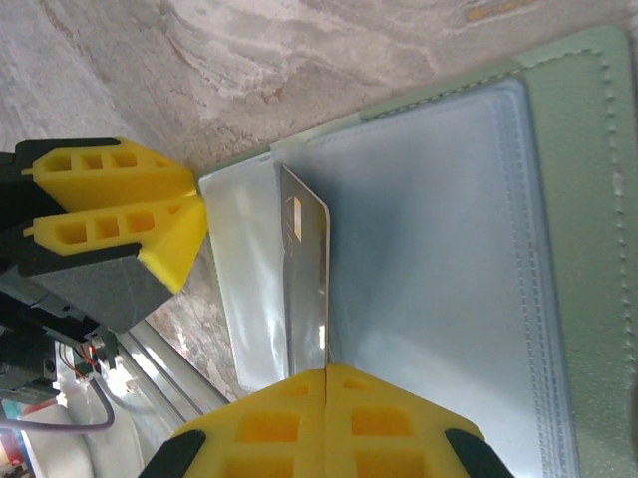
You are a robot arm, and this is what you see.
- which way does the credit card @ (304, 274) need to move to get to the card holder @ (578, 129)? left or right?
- Right
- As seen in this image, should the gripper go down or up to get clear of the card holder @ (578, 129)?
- Down
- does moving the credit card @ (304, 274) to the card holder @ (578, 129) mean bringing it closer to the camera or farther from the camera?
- Closer
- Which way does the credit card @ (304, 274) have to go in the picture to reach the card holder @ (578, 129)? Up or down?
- Up
